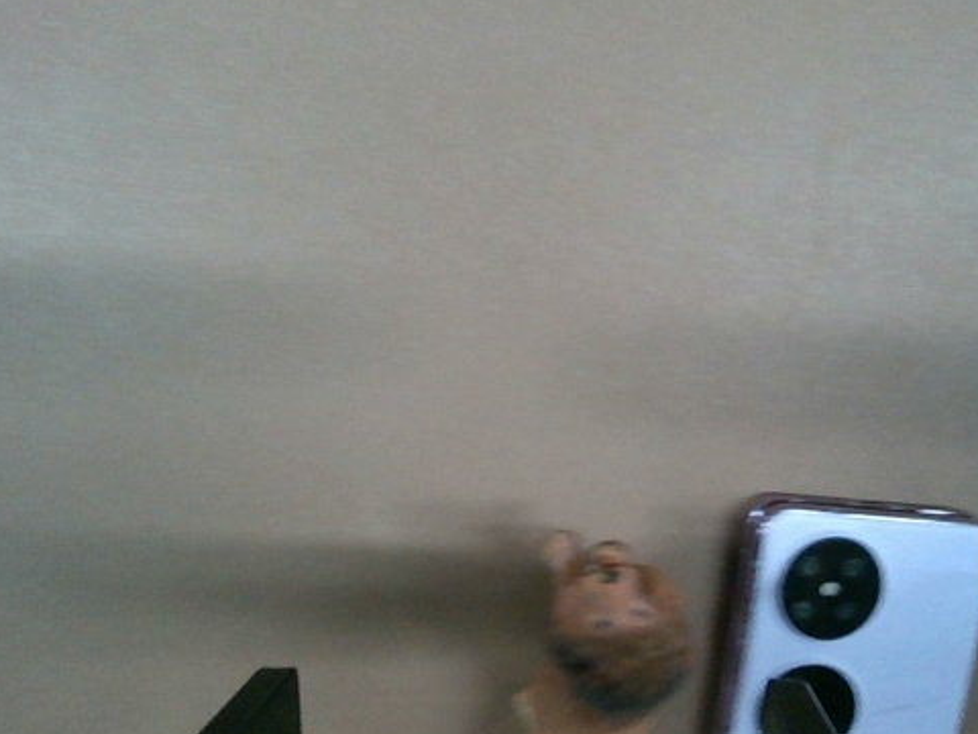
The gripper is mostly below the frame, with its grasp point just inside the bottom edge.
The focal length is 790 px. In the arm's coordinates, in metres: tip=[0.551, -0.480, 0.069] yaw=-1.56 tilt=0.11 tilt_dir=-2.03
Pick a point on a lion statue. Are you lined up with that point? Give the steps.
Lion statue: pixel (591, 692)
Spot straight below the gripper: (524, 601)
Gap right in the image ≈ 0.013 m
Gap up in the image ≈ 0.003 m
Image right, in the arm's axes = (cos(yaw), sin(yaw)) = (cos(-1.56), sin(-1.56)) = (0.011, -1.000)
Image up, in the arm's axes = (-sin(yaw), cos(yaw)) = (1.000, 0.011)
Move = gap right * image right + gap up * image up = 0.013 * (0.011, -1.000) + 0.003 * (1.000, 0.011) = (0.003, -0.013) m
Target = tip + move = (0.551, -0.480) + (0.003, -0.013) = (0.554, -0.493) m
Distance to move = sqrt(0.003^2 + (-0.013)^2) = 0.013 m
Lined up (within 0.02 m)? 0.013 < 0.02, so yes
